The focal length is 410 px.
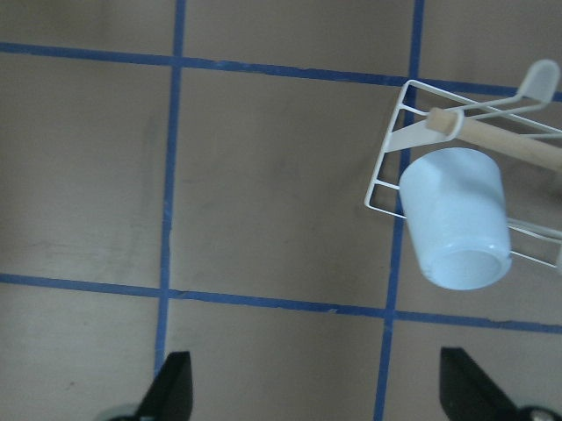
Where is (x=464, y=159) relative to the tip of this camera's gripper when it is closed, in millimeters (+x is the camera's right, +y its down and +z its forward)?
(118, -95, 133)

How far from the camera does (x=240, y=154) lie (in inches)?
16.45

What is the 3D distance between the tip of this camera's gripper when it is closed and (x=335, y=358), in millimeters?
294

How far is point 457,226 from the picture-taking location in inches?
10.61

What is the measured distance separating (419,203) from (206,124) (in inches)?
8.96

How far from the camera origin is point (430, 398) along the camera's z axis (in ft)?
1.429

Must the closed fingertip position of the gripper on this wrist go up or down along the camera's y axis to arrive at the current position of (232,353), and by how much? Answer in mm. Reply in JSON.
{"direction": "down", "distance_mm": 95}

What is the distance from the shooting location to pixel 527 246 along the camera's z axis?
41.9 centimetres

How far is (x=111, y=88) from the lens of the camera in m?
0.415

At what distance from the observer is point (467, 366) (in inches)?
5.00

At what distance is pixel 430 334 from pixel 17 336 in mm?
441

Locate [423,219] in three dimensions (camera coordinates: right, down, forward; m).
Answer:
(0.100, 0.007, 0.291)

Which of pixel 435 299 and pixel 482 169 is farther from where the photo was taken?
pixel 435 299

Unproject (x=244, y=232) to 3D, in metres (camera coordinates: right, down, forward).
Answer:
(-0.040, 0.023, 0.424)

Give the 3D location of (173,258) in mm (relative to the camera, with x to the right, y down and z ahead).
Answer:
(-114, 50, 427)

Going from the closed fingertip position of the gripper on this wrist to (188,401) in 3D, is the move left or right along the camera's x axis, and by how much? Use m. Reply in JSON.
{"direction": "left", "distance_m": 0.044}

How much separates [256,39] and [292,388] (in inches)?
14.37

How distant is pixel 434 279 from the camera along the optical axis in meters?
0.281

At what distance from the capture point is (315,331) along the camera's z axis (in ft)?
1.415

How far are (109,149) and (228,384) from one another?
0.278 meters

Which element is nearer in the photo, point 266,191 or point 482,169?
point 482,169

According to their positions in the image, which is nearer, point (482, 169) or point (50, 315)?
point (482, 169)

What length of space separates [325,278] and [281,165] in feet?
0.415

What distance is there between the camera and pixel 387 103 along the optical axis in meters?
0.411

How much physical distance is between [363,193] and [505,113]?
15.9cm

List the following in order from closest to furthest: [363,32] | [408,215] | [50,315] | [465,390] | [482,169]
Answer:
[465,390], [482,169], [408,215], [363,32], [50,315]

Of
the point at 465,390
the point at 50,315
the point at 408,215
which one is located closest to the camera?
the point at 465,390
